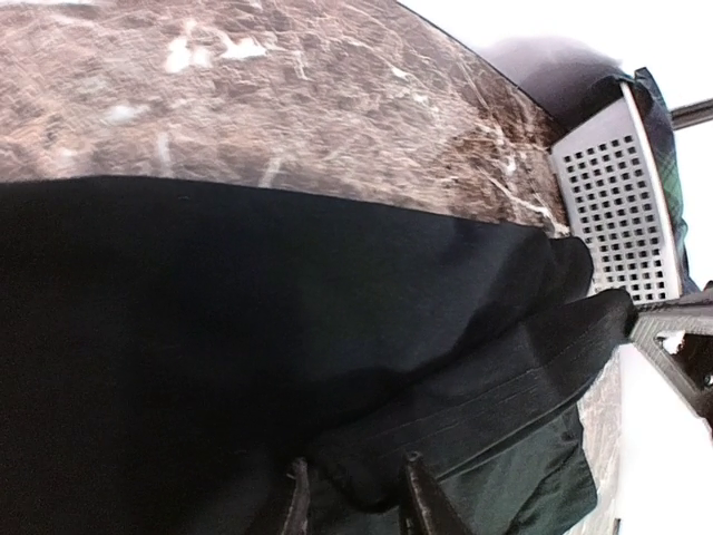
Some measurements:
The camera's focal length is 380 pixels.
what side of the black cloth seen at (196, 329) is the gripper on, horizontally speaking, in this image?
right
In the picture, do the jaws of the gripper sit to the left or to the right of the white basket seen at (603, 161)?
left
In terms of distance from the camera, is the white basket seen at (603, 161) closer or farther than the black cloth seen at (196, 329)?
farther
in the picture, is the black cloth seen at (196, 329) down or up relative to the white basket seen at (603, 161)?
down
